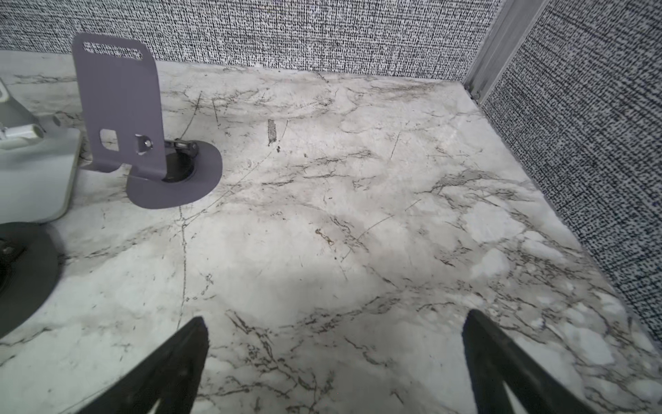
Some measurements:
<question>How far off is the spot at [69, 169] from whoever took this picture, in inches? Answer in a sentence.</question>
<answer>The spot at [69, 169] has a depth from the camera of 8.0 in.</answer>
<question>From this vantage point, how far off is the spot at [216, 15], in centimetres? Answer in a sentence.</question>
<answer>The range from the camera to the spot at [216, 15] is 35.1 cm.</answer>
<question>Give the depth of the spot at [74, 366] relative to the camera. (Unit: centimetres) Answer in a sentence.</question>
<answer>Along the camera's viewing axis, the spot at [74, 366] is 13.2 cm out.</answer>
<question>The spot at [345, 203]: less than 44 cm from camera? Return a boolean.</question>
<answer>true</answer>
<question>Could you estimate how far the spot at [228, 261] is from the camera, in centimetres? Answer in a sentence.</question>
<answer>Along the camera's viewing axis, the spot at [228, 261] is 17.5 cm out.</answer>
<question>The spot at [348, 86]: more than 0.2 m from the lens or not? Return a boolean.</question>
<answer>true</answer>
